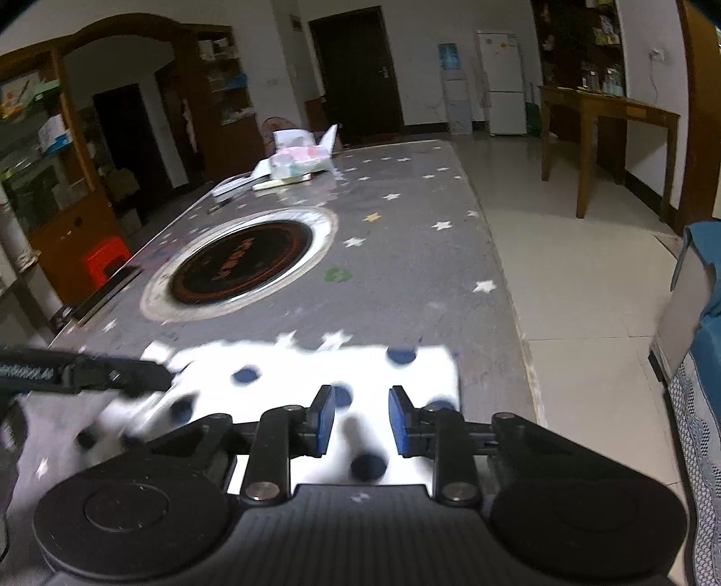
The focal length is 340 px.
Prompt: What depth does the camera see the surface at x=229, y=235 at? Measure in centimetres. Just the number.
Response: 55.0

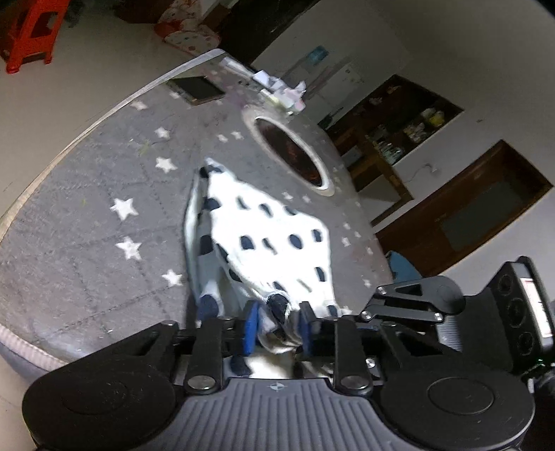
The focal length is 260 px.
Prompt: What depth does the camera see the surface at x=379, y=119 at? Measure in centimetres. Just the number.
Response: 401.1

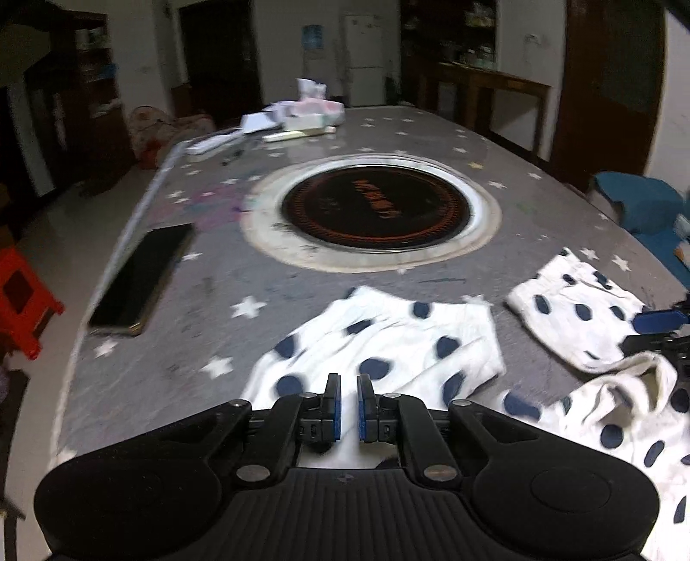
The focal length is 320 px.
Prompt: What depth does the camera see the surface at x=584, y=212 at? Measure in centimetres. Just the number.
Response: 36.0

